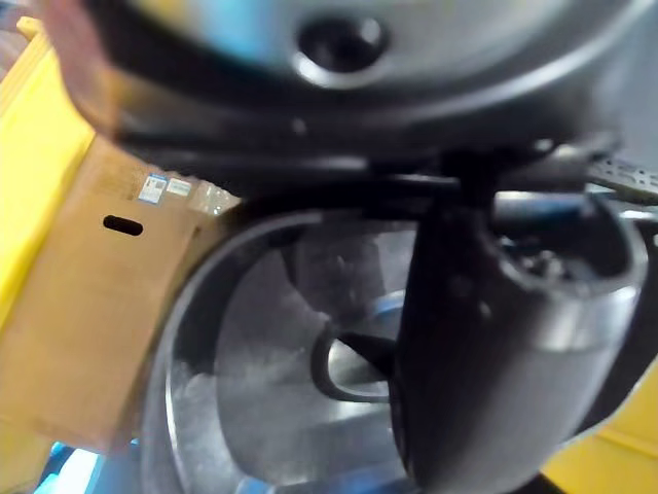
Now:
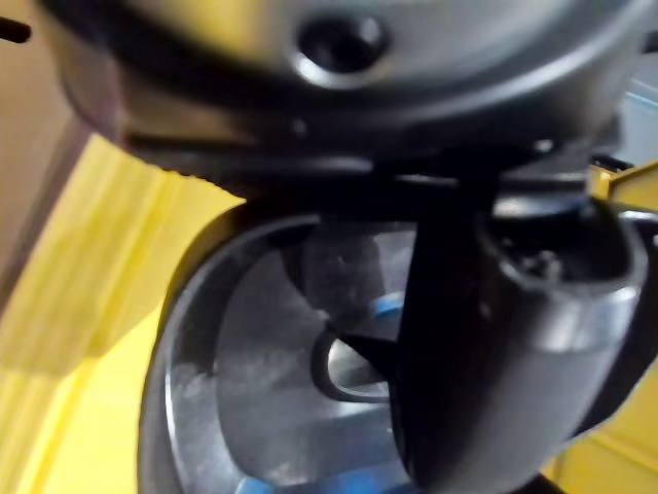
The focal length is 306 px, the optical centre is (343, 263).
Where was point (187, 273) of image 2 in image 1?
on the gripper
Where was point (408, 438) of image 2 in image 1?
on the gripper
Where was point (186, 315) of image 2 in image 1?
on the gripper
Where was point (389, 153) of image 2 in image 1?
on the gripper
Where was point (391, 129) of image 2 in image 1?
on the gripper
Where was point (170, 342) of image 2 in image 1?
on the gripper
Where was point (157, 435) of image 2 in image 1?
on the gripper
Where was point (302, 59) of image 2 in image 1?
moved
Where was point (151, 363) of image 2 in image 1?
on the gripper
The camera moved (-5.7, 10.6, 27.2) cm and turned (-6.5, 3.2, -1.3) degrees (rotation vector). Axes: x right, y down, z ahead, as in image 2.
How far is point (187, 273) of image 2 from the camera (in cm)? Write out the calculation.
In image 1: it moves with the camera, so can't triangulate
Estimated depth ≈ 6.8 cm
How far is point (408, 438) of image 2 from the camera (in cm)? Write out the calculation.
In image 1: it moves with the camera, so can't triangulate
Estimated depth ≈ 7.3 cm
